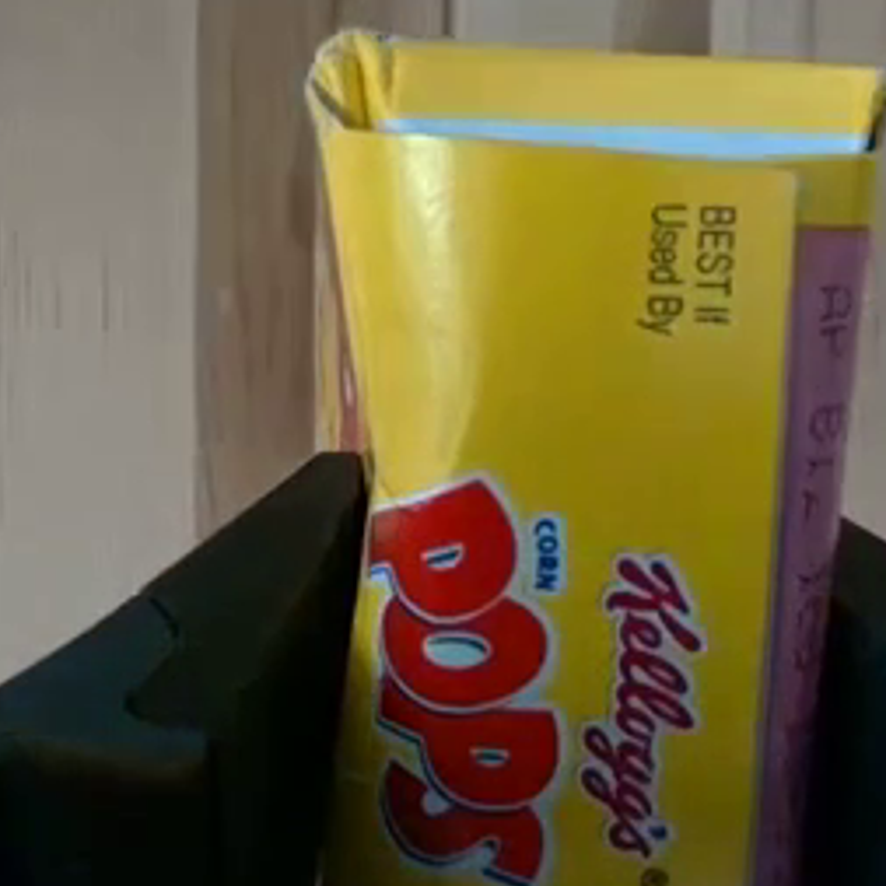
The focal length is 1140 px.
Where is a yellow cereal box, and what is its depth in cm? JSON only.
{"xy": [604, 208], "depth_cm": 6.3}
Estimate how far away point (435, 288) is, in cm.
6.5
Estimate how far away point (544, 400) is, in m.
0.064
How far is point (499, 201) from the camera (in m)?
0.064
